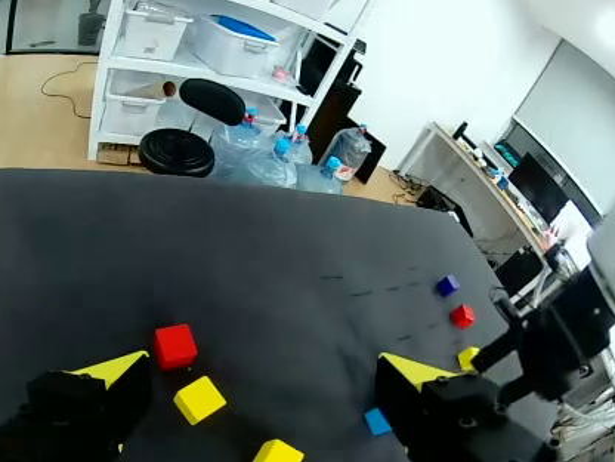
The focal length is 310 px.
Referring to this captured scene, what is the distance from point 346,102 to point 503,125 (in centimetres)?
215.8

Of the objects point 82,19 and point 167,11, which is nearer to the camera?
point 167,11

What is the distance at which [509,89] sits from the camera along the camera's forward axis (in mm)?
2469

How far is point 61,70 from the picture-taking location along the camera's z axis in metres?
1.707

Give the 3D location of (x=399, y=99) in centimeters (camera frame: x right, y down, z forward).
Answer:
(79.7, -108.3, 236.4)

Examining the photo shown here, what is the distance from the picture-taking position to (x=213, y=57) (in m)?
1.258

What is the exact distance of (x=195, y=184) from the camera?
1.396 ft

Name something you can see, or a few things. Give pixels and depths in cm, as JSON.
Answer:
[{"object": "purple cube", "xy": [448, 283], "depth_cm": 54.7}]

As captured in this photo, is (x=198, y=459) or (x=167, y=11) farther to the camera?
(x=167, y=11)

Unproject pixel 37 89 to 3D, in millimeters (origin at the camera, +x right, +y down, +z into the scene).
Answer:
(-1868, -1065, 1421)

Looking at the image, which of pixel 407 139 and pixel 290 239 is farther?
pixel 407 139

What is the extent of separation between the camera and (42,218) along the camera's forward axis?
257 mm

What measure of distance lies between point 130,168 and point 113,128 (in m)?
0.232

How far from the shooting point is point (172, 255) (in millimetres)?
324

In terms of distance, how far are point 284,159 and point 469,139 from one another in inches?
86.01

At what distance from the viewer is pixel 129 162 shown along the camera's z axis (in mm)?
1396

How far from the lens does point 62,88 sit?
5.133 ft

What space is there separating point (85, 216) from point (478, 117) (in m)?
3.311
